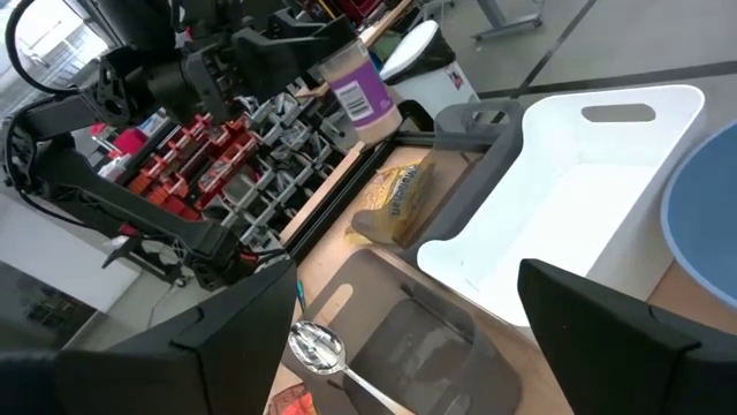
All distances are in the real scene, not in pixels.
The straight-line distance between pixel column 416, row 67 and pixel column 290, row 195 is 1.04 meters.
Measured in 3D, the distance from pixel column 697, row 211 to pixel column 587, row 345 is 0.20 meters.
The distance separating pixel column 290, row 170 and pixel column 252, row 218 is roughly 0.37 meters.
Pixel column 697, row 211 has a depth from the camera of 0.21 meters.
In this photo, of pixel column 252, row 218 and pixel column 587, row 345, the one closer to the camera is pixel column 587, row 345.
